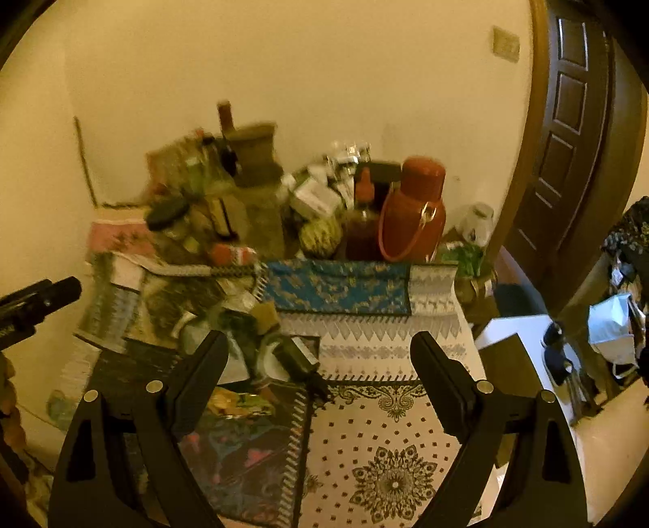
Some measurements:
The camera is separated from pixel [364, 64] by 16.6 inches.
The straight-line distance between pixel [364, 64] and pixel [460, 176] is 15.7 inches.
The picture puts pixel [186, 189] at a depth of 24.1 inches.
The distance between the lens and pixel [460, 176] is 23.2 inches.
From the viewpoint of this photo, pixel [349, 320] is 14.3 inches away.
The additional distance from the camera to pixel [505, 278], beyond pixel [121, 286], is 34.5 inches.
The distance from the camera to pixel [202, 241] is 18.0 inches.
